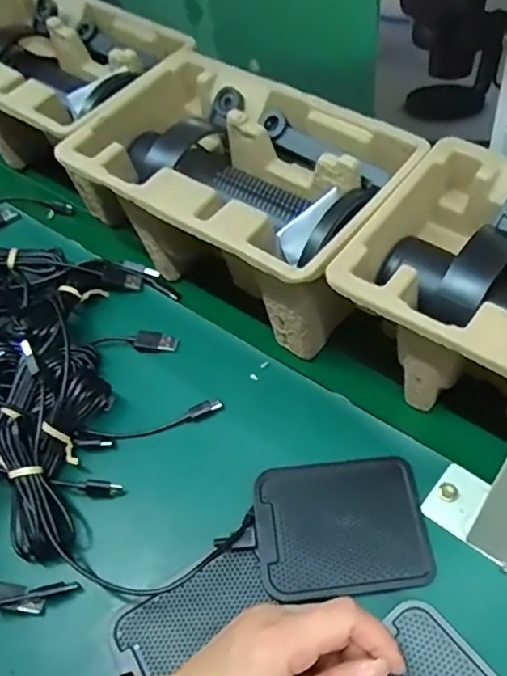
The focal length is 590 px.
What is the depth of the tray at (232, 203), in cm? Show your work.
Opposite edges: (67, 173), (353, 305)
Real span ≈ 23.8 cm
Apparent span = √((353 - 67)² + (305 - 173)²) = 315 px
Distance from the camera = focal length · real span / apparent span = 590 · 23.8 / 315 = 44.6 cm
